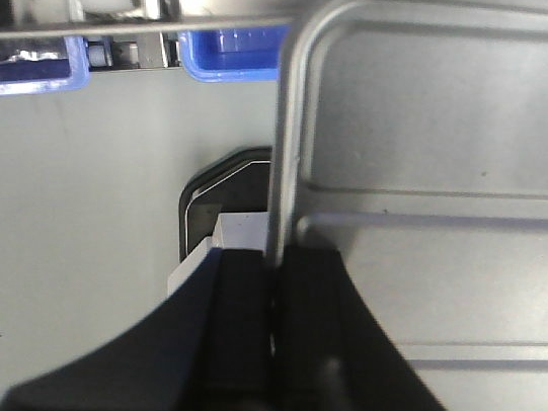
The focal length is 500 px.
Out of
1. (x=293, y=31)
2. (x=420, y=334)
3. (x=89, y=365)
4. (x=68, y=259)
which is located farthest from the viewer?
(x=68, y=259)

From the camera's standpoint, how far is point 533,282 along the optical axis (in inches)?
5.39

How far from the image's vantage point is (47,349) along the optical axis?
115.1 cm

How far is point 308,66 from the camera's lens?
0.111 metres

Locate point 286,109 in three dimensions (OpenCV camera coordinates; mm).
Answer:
(3, -22, 113)

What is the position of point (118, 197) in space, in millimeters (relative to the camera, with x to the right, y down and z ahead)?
(-276, -13, 883)

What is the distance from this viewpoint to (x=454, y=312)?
5.45 inches

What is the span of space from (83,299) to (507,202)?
1.093 metres

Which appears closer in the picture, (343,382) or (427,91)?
(343,382)

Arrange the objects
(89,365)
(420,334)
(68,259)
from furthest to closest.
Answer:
1. (68,259)
2. (420,334)
3. (89,365)

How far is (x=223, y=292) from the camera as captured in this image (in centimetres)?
10.1

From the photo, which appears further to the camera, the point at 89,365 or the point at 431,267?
the point at 431,267

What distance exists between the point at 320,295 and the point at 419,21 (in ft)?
0.206

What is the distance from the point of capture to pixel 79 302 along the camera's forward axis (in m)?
1.097

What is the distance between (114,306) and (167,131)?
342 mm

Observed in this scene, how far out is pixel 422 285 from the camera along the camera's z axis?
0.133m

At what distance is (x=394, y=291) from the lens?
0.435 feet

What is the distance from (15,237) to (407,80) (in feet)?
3.348

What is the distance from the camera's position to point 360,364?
0.263 ft

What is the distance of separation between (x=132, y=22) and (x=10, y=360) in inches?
50.27

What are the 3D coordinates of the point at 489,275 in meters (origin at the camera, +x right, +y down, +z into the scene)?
(0.056, 0.018, 0.134)

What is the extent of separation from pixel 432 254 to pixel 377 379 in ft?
0.192

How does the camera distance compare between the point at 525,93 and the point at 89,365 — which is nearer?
the point at 89,365
